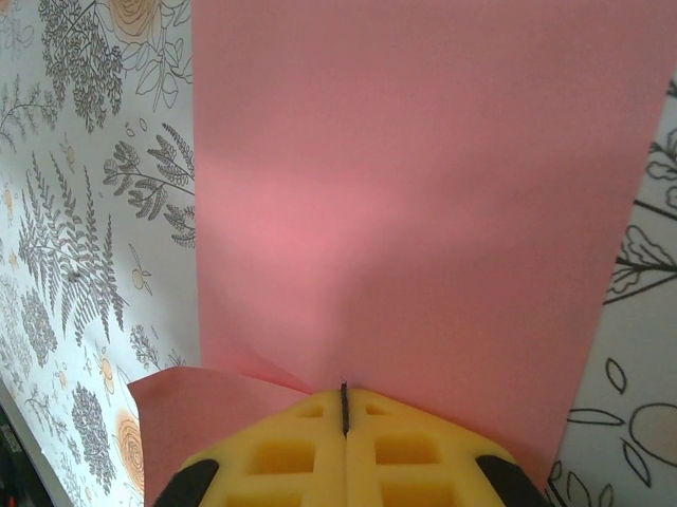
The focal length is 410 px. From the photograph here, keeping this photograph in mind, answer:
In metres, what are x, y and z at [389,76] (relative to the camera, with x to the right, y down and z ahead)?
(0.009, -0.032, 0.075)

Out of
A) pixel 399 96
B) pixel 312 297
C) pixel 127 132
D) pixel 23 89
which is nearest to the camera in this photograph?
pixel 399 96

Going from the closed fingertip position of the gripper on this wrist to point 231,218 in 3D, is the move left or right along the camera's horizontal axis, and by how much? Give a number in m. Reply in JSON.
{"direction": "left", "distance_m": 0.031}

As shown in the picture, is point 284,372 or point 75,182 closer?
point 284,372

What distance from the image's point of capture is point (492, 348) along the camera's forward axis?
2.78 inches

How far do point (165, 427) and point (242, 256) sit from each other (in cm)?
6.5

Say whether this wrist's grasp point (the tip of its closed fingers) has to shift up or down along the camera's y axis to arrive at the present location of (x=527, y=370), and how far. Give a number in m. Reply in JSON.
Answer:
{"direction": "up", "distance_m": 0.016}

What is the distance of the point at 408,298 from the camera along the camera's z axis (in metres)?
0.080

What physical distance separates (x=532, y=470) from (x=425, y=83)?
0.225ft

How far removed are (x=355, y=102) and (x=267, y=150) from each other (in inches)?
1.09

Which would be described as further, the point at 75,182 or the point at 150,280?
the point at 75,182

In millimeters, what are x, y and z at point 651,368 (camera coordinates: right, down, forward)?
(43, 16, 56)

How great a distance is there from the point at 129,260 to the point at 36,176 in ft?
0.368

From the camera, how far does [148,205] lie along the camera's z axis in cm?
14.3

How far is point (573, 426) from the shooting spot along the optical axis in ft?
0.210

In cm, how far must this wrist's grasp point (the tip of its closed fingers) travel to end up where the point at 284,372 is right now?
2.1

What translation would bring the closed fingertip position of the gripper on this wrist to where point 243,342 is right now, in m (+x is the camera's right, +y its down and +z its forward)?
(-0.029, -0.010, 0.022)

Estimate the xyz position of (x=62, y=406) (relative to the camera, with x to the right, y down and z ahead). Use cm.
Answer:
(-17.6, 9.7, 25.7)

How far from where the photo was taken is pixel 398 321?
0.082m

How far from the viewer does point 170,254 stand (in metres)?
0.137

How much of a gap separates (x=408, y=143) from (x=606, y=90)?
1.21 inches

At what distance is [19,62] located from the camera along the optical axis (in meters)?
0.209

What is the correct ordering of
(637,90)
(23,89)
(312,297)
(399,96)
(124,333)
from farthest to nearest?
(23,89) > (124,333) > (312,297) > (399,96) > (637,90)

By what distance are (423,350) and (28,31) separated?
0.236 meters

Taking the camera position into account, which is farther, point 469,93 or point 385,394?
point 385,394

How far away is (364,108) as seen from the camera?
0.079 m

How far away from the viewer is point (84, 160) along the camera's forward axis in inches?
6.84
